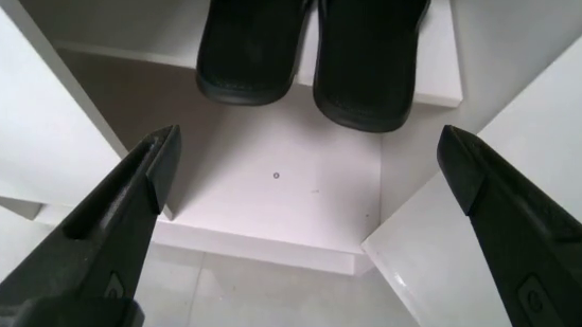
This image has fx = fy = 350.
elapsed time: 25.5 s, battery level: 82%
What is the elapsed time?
25.5 s

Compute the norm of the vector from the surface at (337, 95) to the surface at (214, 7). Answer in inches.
4.6

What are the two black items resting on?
A white shelf

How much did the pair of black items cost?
Can't tell from the photo

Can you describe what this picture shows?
Looking down into an open white cabinet, a pair of black slippers sits on a shelf, with dark gripper fingers at the left and right edges and a pale tiled floor below.

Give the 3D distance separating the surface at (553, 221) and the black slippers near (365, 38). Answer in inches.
7.8

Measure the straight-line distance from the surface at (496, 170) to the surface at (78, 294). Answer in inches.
4.1

